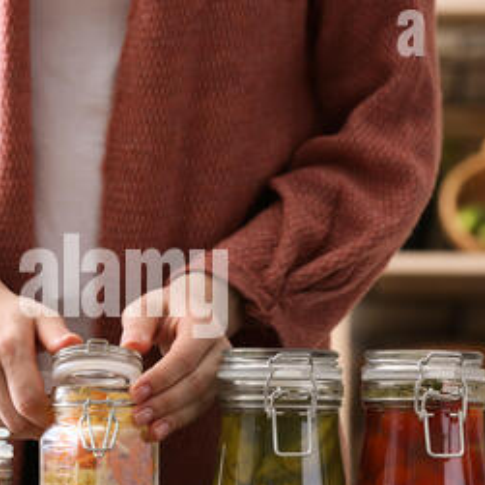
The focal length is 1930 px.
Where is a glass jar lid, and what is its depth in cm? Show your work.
Location: (427, 387)
Opposite edges: (364, 366), (484, 402)
Size in pixels = sqrt((484 - 364)^2 + (402 - 366)^2) = 125 px
Actual size: about 8.5 cm
Distance = focal length * actual size / size in pixels = 1930 * 8.5 / 125 = 131.2 cm
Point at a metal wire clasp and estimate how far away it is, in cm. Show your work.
Location: (437, 395)
Opposite edges: (431, 352), (447, 458)
Size in pixels = sqrt((447 - 431)^2 + (458 - 352)^2) = 107 px
Actual size: about 7.3 cm
Distance = focal length * actual size / size in pixels = 1930 * 7.3 / 107 = 131.7 cm
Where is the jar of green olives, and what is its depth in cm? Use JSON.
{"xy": [279, 451], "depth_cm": 129.6}
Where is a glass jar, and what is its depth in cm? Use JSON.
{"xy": [97, 455], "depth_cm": 129.0}
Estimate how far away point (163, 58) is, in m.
1.464
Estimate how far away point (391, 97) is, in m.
1.504
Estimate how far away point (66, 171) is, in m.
1.498
